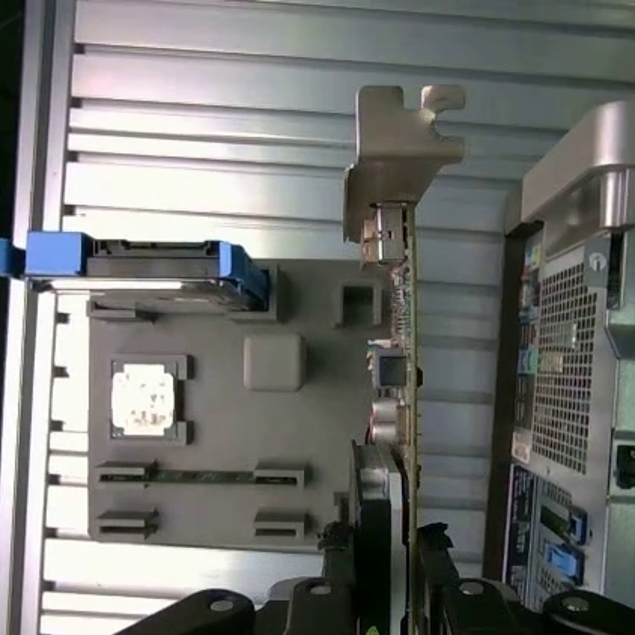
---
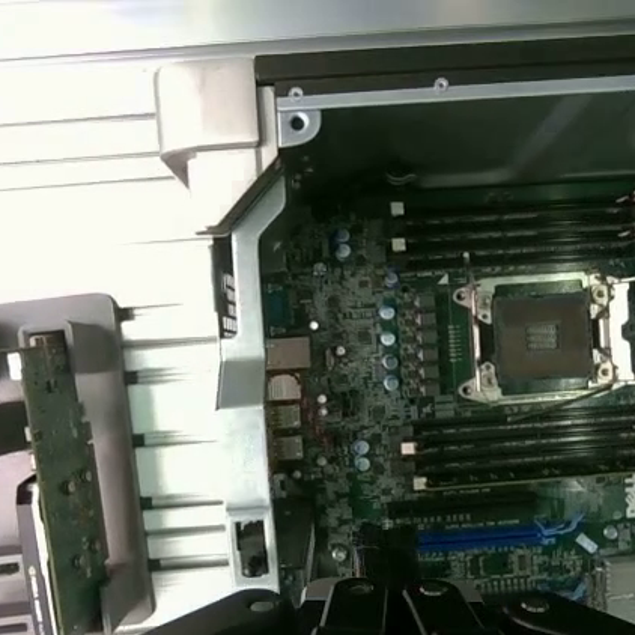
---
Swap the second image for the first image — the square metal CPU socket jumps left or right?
Left
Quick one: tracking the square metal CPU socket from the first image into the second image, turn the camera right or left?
Right
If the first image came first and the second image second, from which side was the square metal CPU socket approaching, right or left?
Left
